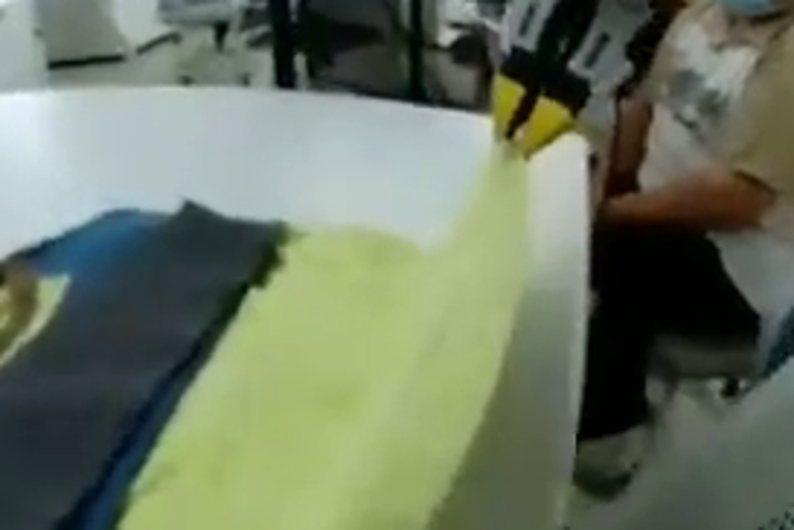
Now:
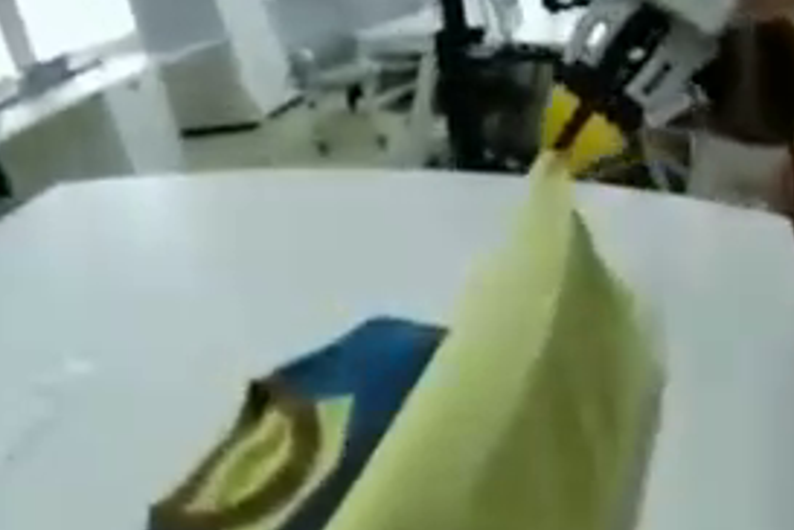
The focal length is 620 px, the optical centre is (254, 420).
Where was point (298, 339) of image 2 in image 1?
[46, 230]
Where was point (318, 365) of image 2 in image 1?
[54, 248]
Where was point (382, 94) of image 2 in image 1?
[246, 31]
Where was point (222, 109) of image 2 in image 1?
[90, 41]
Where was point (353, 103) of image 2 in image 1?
[220, 39]
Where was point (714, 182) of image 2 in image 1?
hidden
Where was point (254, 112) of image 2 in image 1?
[121, 45]
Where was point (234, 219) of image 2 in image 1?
[30, 132]
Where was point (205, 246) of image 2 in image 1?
out of view
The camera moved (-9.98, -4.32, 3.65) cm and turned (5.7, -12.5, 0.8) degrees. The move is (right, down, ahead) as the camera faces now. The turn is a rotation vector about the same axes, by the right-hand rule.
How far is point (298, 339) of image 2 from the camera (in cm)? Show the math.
Match in image 1: (46, 230)
Lens distortion: too large to triangulate
Depth ≈ 48.3 cm
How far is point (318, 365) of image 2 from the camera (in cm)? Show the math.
Match in image 1: (54, 248)
Lens distortion: too large to triangulate
Depth ≈ 43.7 cm
